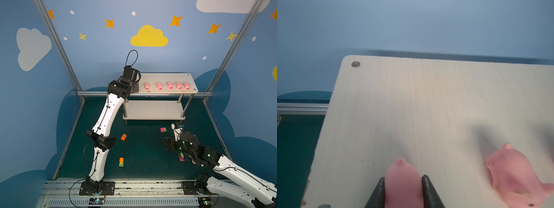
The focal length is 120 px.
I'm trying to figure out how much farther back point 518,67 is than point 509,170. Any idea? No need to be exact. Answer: Behind point 509,170, at a greater camera distance, sits point 518,67, by 122 mm.
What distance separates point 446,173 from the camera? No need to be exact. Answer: The picture puts point 446,173 at a depth of 107 mm.
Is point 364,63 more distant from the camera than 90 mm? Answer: yep
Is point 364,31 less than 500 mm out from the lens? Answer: yep
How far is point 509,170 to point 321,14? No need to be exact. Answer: The direct distance between point 509,170 and point 321,14 works out to 354 mm.
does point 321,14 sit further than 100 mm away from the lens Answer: yep
